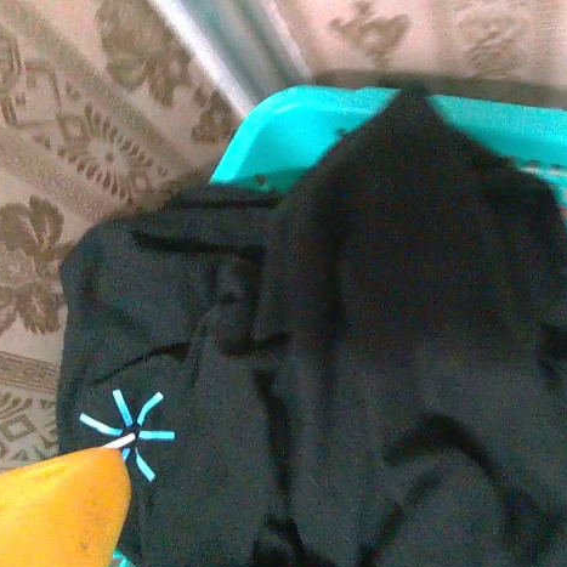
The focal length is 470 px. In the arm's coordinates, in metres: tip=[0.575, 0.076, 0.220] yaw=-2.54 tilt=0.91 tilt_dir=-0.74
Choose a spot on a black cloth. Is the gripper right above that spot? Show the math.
Black cloth: at (385, 357)
Going straight down, the gripper lands at: (424, 480)
Gap right in the picture: about -0.009 m
Gap up in the picture: about 0.041 m
Picture right, in the arm's axes = (cos(yaw), sin(yaw)) = (cos(-2.54), sin(-2.54)) = (-0.824, -0.566)
Picture up, in the arm's axes = (-sin(yaw), cos(yaw)) = (0.566, -0.824)
Move = gap right * picture right + gap up * picture up = -0.009 * (-0.824, -0.566) + 0.041 * (0.566, -0.824) = (0.031, -0.029) m
Target = tip + move = (0.575, 0.076) + (0.031, -0.029) = (0.606, 0.047) m
Length of the move = sqrt(0.031^2 + (-0.029)^2) = 0.042 m
Lined up (within 0.02 m)? 0.042 >= 0.02, so no
